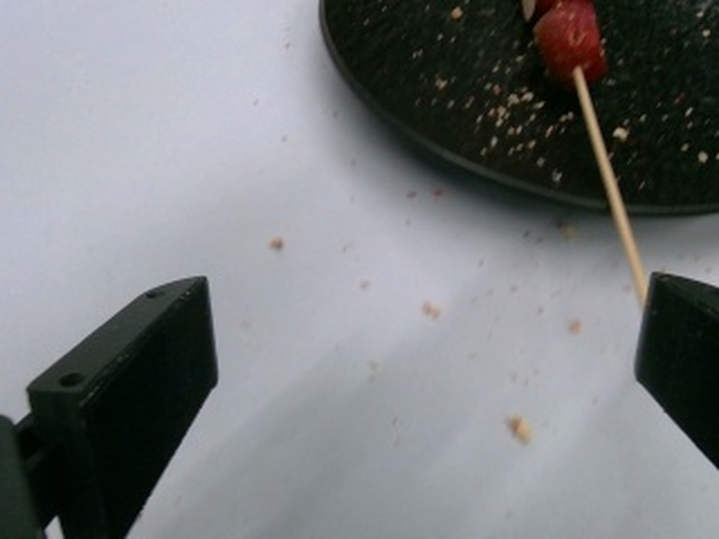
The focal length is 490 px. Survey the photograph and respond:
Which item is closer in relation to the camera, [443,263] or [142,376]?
[142,376]

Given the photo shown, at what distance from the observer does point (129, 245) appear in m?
0.159

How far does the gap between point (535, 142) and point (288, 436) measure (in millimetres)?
125

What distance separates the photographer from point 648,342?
0.293 feet

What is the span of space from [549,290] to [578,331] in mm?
15

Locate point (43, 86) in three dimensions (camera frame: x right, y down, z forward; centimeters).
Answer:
(-12.7, -7.4, 19.8)

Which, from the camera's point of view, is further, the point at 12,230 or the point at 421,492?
the point at 12,230

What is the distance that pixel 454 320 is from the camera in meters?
0.146

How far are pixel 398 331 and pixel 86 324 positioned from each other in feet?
0.302

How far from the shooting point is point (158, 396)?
7.6 cm

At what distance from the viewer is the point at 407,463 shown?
0.409 ft

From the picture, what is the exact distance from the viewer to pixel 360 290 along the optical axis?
5.95 inches

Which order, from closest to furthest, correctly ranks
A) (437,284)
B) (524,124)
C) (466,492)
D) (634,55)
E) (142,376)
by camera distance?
(142,376) → (466,492) → (437,284) → (524,124) → (634,55)

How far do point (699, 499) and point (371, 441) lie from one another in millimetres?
84

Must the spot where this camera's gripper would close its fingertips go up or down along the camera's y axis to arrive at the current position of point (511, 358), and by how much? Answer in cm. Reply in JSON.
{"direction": "down", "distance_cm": 1.9}

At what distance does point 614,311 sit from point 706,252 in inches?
1.72

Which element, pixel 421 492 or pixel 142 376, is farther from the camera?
pixel 421 492

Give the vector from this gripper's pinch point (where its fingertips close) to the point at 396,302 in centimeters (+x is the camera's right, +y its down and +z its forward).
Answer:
(-0.3, 0.4, 3.7)

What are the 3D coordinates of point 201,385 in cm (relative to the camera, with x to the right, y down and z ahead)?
(-2.9, 2.1, 9.0)

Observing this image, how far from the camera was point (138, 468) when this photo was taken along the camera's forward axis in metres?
0.072

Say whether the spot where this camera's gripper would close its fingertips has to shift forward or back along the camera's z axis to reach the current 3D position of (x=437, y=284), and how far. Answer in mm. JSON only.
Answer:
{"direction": "forward", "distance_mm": 40}

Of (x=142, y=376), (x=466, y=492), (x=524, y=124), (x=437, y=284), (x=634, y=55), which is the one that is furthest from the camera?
(x=634, y=55)

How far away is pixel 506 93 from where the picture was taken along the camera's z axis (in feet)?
0.604

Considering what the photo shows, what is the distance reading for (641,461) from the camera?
125mm

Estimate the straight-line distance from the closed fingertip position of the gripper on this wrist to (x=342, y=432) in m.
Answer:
0.044

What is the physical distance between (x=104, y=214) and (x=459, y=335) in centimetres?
12.3

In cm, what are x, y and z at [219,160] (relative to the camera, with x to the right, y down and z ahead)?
(-5.1, -4.0, 17.9)
